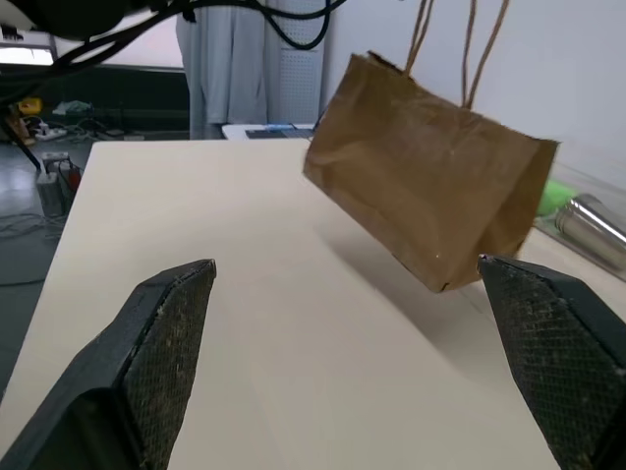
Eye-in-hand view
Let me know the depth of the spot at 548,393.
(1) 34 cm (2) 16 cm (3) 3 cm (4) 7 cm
(4) 7 cm
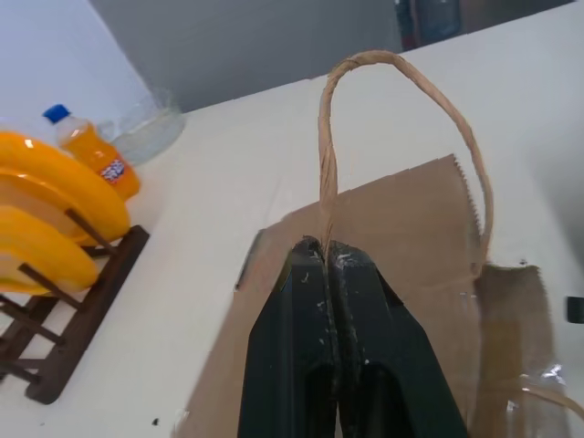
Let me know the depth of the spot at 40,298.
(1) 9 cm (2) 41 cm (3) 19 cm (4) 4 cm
(2) 41 cm
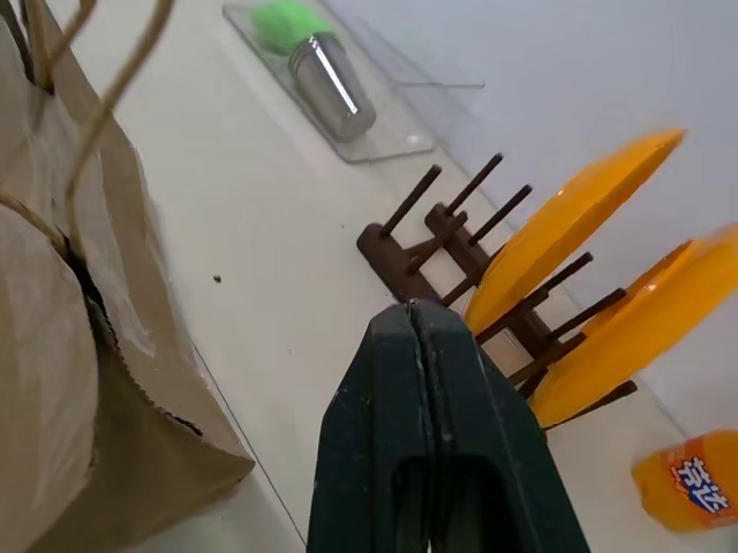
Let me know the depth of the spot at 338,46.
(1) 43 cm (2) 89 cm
(1) 43 cm
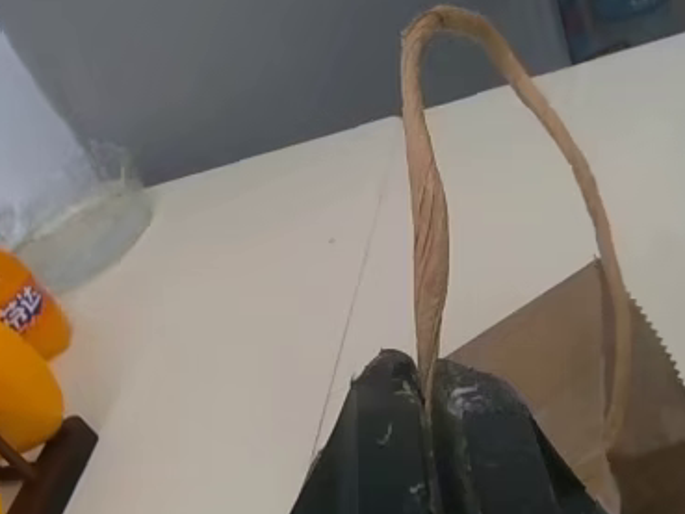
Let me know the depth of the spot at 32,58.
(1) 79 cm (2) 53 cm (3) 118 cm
(1) 79 cm
